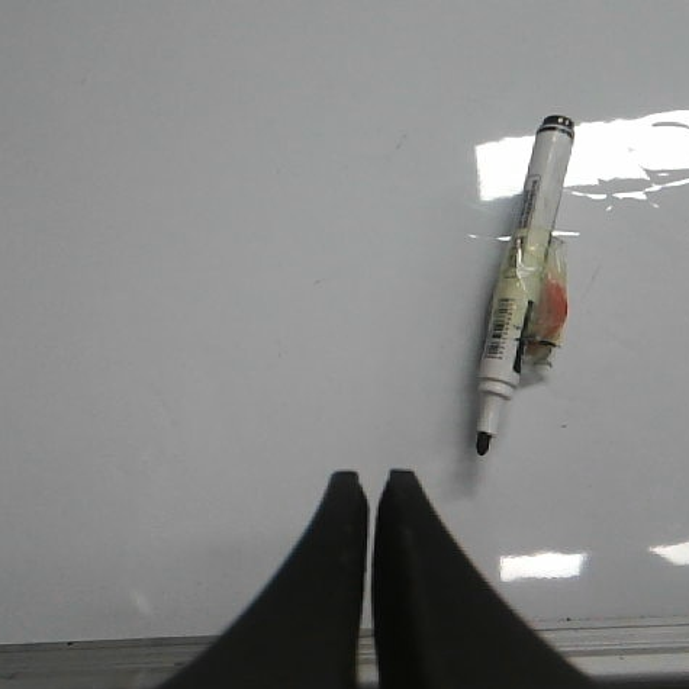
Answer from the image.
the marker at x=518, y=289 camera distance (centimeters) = 26.4
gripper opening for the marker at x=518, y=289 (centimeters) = 1.6
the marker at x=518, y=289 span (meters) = 0.139
